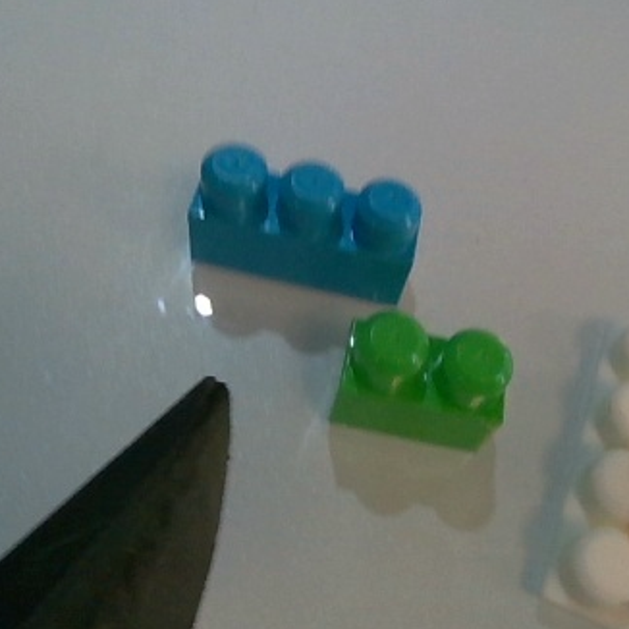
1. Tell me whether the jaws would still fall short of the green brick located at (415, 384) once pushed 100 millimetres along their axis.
yes
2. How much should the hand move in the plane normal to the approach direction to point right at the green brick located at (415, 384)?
right 2 millimetres, then down 116 millimetres
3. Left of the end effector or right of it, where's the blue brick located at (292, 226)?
left
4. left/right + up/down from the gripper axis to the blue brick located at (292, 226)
left 46 millimetres, then down 78 millimetres
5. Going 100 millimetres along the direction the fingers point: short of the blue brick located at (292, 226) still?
yes
